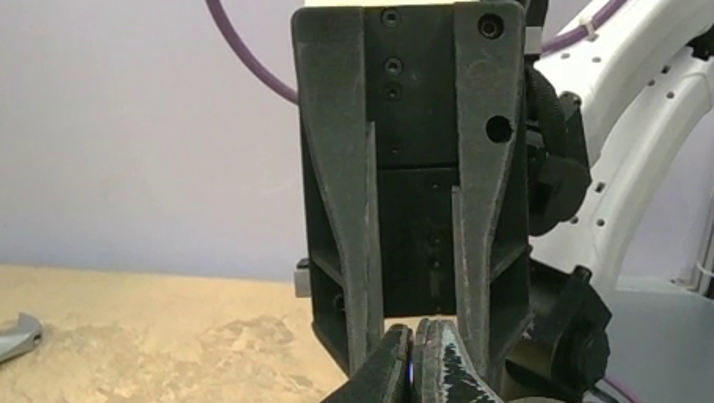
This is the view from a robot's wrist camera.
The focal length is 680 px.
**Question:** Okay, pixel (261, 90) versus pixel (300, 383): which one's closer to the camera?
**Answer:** pixel (300, 383)

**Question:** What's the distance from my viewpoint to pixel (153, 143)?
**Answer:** ~76.2 centimeters

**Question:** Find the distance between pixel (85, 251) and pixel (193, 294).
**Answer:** ~17.2 centimeters

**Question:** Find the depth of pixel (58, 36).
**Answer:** ~73.1 centimeters

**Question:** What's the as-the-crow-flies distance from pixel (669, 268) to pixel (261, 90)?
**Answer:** ~50.7 centimeters

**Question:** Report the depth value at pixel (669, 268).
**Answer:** ~75.9 centimeters

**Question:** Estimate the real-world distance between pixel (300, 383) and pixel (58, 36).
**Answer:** ~43.1 centimeters

